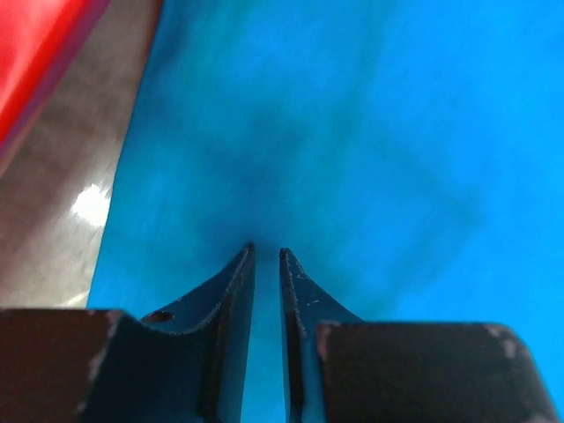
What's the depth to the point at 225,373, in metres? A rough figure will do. about 0.07 metres
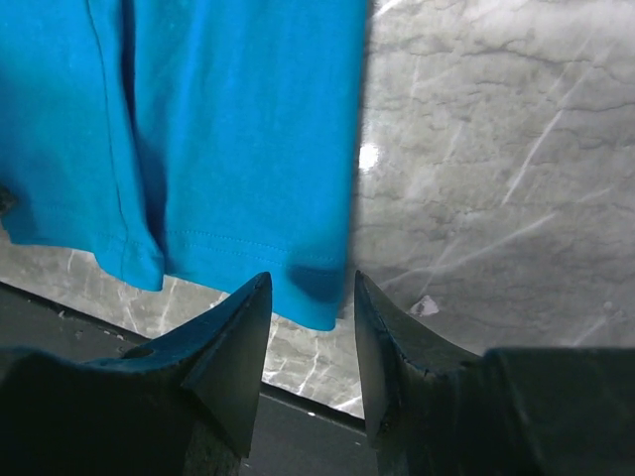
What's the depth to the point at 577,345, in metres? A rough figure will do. about 0.13 metres
